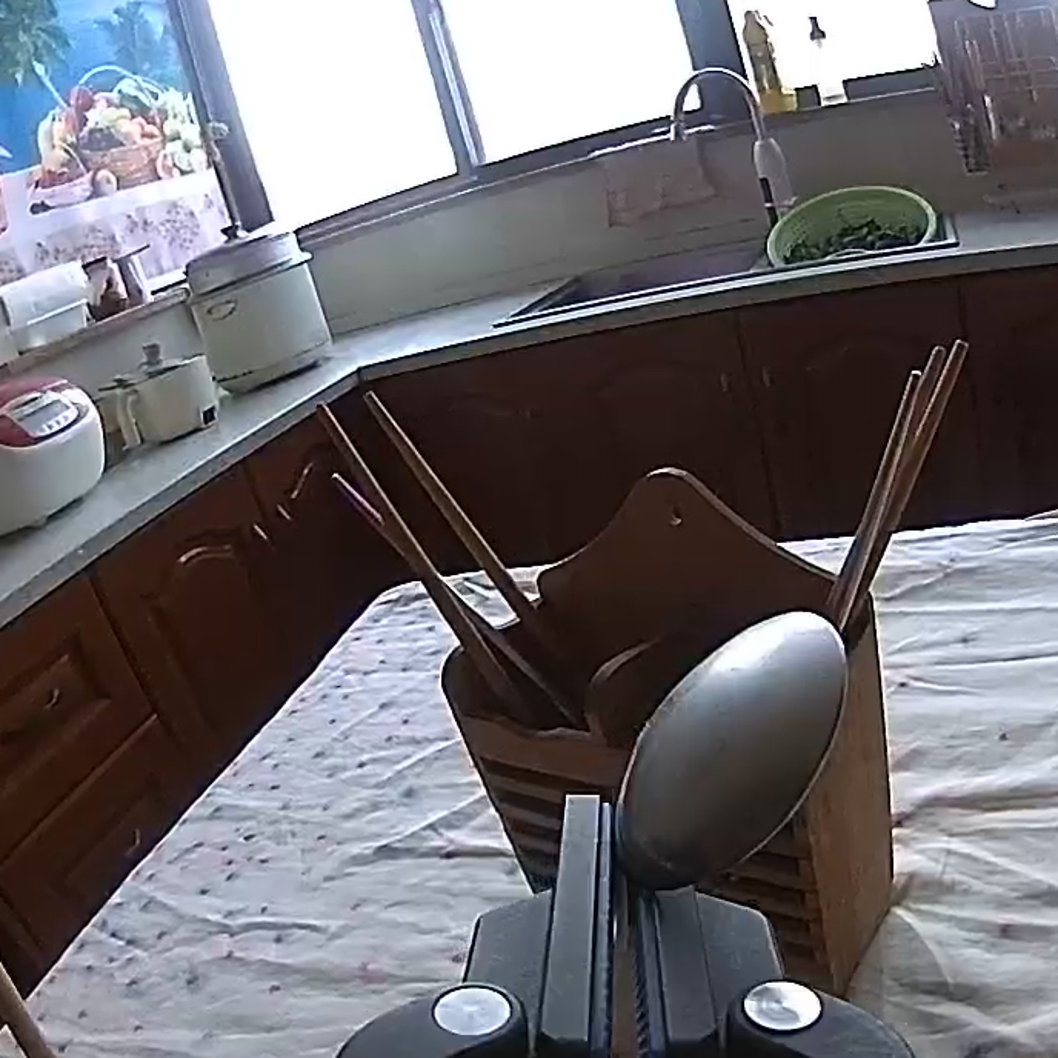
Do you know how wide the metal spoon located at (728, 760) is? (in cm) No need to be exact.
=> Close to 2 centimetres.
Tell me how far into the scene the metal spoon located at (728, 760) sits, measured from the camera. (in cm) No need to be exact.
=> I'd say 10 centimetres.
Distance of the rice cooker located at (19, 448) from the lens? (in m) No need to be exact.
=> Around 1.17 metres.
